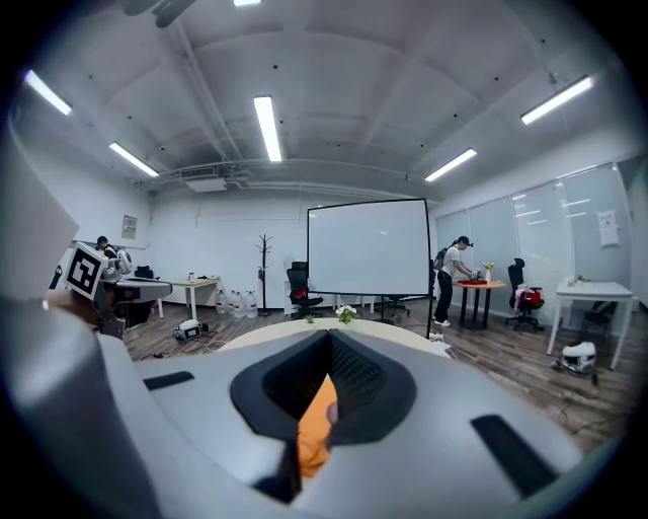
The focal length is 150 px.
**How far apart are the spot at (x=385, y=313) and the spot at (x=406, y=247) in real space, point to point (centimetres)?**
222 cm

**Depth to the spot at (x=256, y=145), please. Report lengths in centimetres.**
258 cm

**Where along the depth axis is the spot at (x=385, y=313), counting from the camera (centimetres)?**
302 cm

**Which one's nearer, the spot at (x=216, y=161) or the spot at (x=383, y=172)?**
the spot at (x=216, y=161)

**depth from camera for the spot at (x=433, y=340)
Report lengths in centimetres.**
175 cm

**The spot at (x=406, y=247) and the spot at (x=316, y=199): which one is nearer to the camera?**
the spot at (x=406, y=247)

